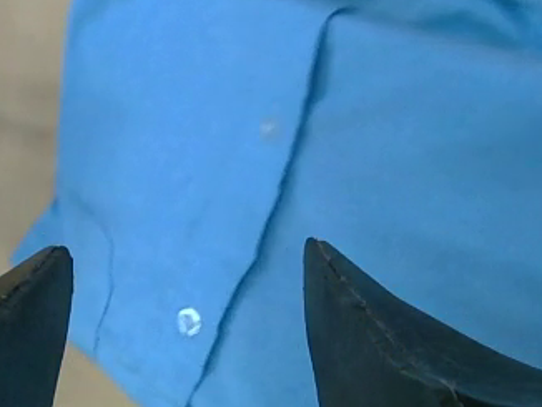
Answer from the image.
<question>Looking at this photo, what's the depth of the spot at (193, 30) (millimetres)? Write numbers in words.</question>
<answer>Two hundred ninety-six millimetres</answer>
<question>Please report the distance between the lens and the spot at (471, 47). Give it in millimetres. Write numbers in words.</question>
<answer>Two hundred nineteen millimetres</answer>
<question>Given 580 millimetres, is the spot at (328, 188) nearer the camera than that? (yes/no)</question>
<answer>Yes</answer>
<question>Quick one: depth of the spot at (128, 147) (millimetres)? Write numbers in words.</question>
<answer>Three hundred twenty-five millimetres</answer>
<question>The spot at (147, 231) and the spot at (17, 334): which of them is farther from the lens?</question>
<answer>The spot at (147, 231)</answer>
<question>Tell me if the spot at (248, 389) is nearer to the camera than 110 millimetres. (yes/no)</question>
<answer>No</answer>
<question>How far off is the spot at (17, 334) from the spot at (471, 47) (millimetres)? Write numbers in words.</question>
<answer>One hundred seventy-three millimetres</answer>
